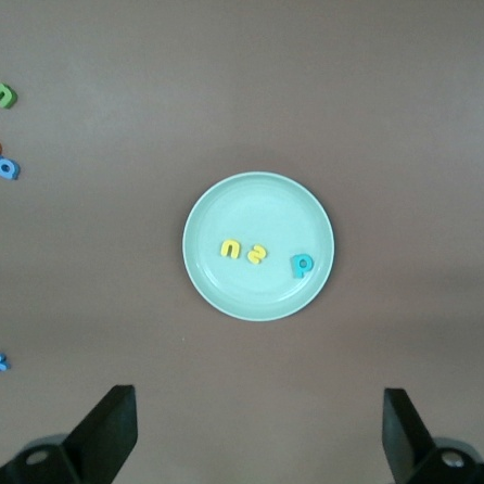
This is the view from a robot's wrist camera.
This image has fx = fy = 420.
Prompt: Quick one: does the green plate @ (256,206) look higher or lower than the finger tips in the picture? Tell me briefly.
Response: The green plate @ (256,206) is higher in the picture.

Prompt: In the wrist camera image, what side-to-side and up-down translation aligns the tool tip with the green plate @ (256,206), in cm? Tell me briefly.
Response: I'd say 3.2 centimetres to the left and 6.4 centimetres up.

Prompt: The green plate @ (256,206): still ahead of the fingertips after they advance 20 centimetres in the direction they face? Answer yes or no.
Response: yes

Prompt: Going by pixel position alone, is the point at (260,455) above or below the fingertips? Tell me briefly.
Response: The point at (260,455) appears below the fingertips in the picture.

